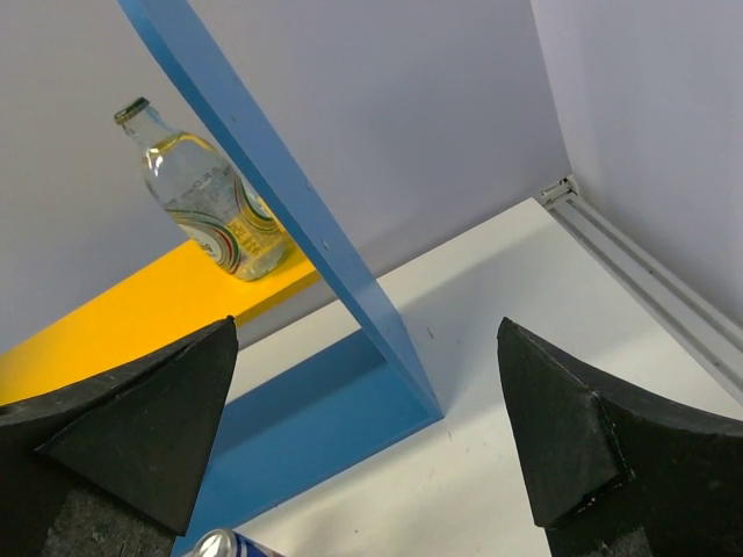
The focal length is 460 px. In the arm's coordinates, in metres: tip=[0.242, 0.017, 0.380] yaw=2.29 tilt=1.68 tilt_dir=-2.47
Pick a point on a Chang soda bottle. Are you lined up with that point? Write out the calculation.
Chang soda bottle: at (197, 186)
Going straight down, the gripper lands: below the image
Gap right in the image ≈ -0.158 m
Gap up in the image ≈ 0.207 m
Image right, in the arm's axes = (cos(yaw), sin(yaw)) = (cos(2.29), sin(2.29)) = (-0.659, 0.752)
Image up, in the arm's axes = (-sin(yaw), cos(yaw)) = (-0.752, -0.659)
Move = gap right × image right + gap up × image up = -0.158 × (-0.659, 0.752) + 0.207 × (-0.752, -0.659) = (-0.052, -0.255) m
Goal = tip + move = (0.242, 0.017) + (-0.052, -0.255) = (0.190, -0.238) m
Distance to move = √((-0.052)² + (-0.255)²) = 0.260 m
Lined up (within 0.02 m)? 0.260 ≥ 0.02, so no
